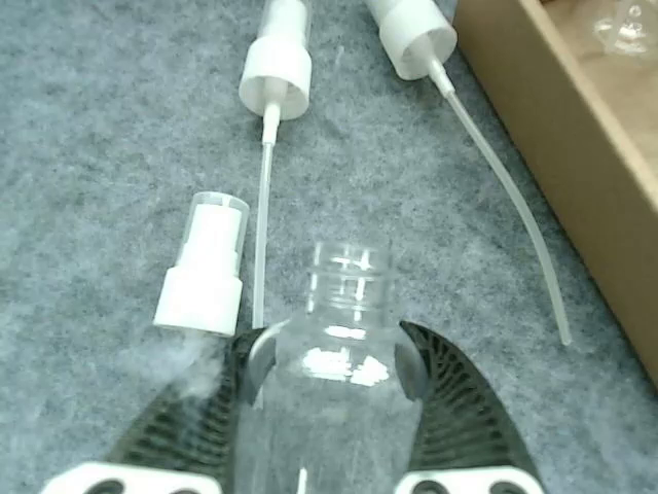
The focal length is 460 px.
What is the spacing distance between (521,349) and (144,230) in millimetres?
127

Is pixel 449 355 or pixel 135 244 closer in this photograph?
pixel 449 355

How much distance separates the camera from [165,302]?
130 millimetres

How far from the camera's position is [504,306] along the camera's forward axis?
0.150 m

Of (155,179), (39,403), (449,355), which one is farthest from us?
(155,179)

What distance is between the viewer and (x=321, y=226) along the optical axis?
0.155 meters

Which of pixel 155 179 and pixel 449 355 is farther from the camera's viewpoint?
pixel 155 179

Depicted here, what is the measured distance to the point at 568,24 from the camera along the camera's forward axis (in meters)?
0.180

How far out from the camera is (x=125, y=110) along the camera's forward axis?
16.5cm

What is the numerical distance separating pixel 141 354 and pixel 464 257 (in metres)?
0.107

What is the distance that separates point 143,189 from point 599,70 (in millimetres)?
172

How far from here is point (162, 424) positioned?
0.084m

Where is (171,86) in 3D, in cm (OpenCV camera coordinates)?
(-6.1, -5.8, 16.8)

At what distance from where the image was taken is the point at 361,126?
6.55 inches

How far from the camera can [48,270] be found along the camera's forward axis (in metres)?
0.148

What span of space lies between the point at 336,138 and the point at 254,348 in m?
0.087

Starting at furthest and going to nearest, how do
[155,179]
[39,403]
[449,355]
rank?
[155,179] → [39,403] → [449,355]

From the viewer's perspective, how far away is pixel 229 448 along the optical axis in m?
0.083

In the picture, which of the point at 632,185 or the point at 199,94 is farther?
the point at 199,94

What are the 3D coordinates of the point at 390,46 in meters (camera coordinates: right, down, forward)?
(0.017, -0.070, 0.162)

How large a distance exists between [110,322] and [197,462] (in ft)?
0.267

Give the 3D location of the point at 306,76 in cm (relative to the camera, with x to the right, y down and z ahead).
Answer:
(-1.1, -5.6, 15.2)

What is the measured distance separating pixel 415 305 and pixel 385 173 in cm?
4.7
